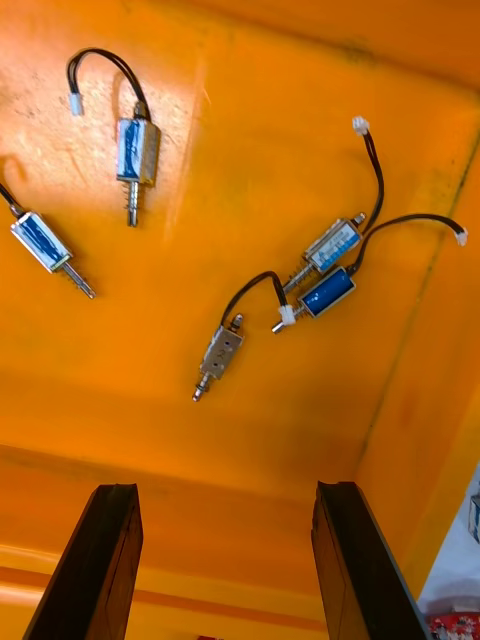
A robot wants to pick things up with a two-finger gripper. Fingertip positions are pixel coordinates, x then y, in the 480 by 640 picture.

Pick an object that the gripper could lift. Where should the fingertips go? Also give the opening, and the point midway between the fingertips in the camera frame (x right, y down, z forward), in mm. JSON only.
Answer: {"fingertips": [[99, 171], [177, 179]], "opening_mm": 41, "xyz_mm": [-49, -71, 208]}

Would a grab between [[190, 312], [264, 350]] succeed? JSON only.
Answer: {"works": true}

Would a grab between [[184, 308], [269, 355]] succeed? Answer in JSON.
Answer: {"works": true}

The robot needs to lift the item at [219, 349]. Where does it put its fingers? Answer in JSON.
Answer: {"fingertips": [[198, 319], [254, 348]]}

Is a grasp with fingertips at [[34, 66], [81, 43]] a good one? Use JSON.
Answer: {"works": false, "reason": "misses"}

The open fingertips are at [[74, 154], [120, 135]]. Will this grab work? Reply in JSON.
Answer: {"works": false, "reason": "misses"}

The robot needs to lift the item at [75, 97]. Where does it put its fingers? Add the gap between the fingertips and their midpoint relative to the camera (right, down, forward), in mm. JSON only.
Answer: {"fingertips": [[55, 113], [102, 92]], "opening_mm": 27, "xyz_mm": [-77, -106, 199]}

